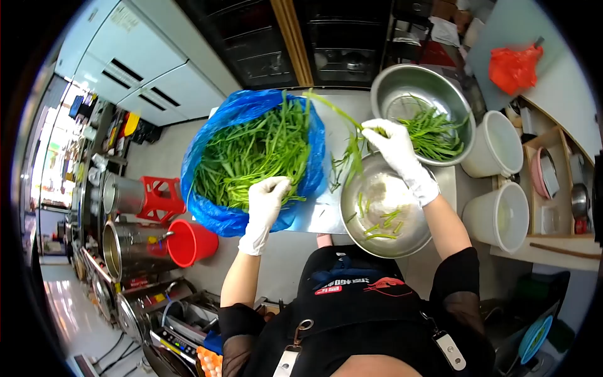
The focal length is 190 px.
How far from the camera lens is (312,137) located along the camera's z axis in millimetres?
503

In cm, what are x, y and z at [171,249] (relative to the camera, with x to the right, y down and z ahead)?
(-109.8, 39.5, 115.5)

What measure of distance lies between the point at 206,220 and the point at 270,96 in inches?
15.13

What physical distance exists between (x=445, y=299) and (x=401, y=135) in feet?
0.954

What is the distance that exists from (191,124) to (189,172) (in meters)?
1.728

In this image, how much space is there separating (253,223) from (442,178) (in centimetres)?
62.2

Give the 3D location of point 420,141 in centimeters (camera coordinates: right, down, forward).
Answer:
(33.9, -18.2, 53.0)

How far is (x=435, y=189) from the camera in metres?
0.295

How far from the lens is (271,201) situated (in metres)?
0.350

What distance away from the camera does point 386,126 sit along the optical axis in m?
0.298

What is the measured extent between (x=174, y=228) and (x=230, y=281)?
46.38 inches

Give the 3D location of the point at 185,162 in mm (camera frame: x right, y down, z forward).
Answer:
(-336, -94, 418)

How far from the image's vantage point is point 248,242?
338mm

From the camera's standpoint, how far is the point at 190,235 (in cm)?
113.0

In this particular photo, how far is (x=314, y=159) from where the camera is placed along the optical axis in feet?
1.648

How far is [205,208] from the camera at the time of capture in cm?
46.4

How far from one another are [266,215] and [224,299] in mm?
202

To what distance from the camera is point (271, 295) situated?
1.378m
